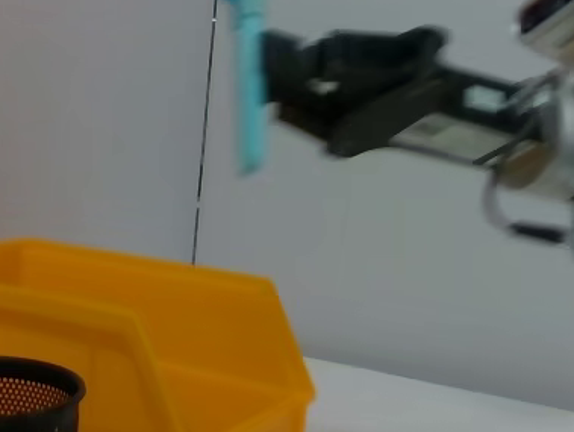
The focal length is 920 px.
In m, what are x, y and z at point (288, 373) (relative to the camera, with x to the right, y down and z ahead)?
(0.001, 0.088, 0.520)

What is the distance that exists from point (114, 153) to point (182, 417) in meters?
0.279

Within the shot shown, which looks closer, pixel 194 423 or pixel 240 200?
pixel 194 423

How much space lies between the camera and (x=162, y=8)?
2.581 ft

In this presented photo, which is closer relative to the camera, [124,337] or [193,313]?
[124,337]

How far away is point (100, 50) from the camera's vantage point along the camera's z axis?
0.706 metres

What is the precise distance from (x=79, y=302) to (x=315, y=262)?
457mm

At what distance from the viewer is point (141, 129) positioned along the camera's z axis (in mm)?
781

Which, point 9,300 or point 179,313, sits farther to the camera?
point 179,313

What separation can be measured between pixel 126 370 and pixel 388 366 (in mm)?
468

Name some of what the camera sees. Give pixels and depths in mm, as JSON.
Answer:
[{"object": "pen holder", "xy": [23, 431], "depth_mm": 311}]

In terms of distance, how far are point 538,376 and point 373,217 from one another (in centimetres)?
19.8

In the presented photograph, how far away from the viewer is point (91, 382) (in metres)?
0.427

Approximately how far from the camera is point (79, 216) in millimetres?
710

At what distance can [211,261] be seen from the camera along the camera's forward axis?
890mm

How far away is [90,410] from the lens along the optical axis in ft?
1.407

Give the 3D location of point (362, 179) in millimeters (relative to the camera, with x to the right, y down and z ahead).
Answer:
(69, -33, 845)

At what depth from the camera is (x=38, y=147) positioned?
0.651 meters
